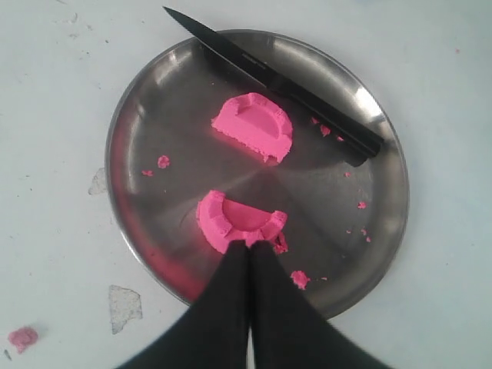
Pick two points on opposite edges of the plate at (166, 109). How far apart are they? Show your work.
Real size ≈ 26.9 cm
Opposite edges: (106, 154), (407, 187)
Size in the image = √((407 − 106)² + (187 − 154)²) = 303 px
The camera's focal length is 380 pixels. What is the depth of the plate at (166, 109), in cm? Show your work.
Depth = focal length × real size ÷ size in the image = 380 × 26.9 ÷ 303 = 33.7 cm
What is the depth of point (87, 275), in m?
0.268
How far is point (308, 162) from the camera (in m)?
0.347
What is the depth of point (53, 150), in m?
0.292
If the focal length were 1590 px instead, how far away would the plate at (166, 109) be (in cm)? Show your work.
Depth = focal length × real size ÷ size in the image = 1590 × 26.9 ÷ 303 = 141.2 cm
